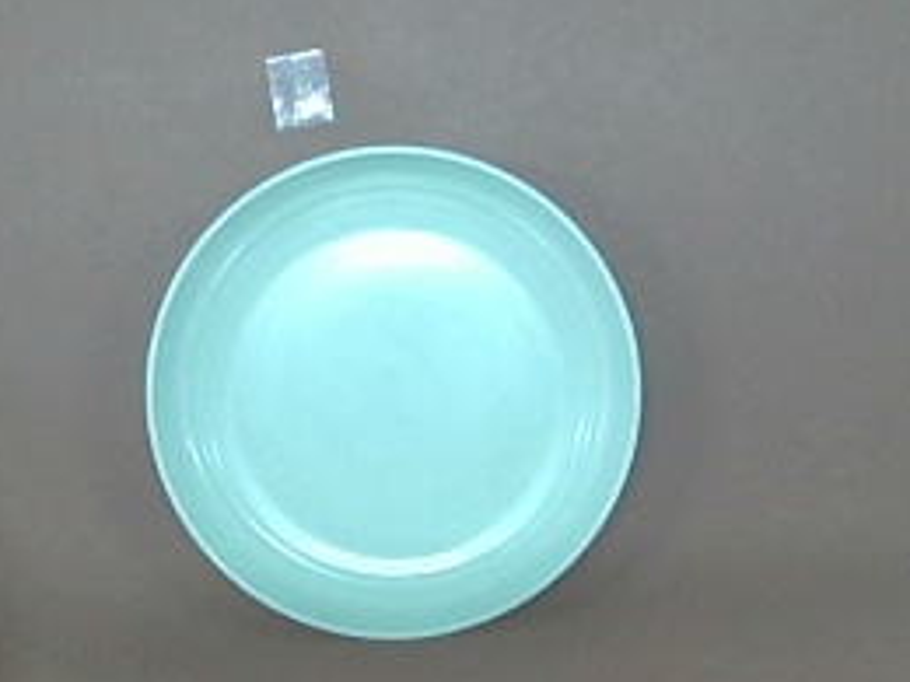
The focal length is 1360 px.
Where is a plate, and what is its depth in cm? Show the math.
Location: (393, 354)
Edge pixels: (148, 393), (638, 393)
Size in the image = 638 − 148 = 490 px
Actual size ≈ 19.8 cm
Depth = focal length × actual size / size in the image = 1360 × 19.8 / 490 = 55.0 cm
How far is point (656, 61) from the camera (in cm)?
54.7
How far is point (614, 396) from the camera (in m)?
0.546
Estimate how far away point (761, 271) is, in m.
0.554
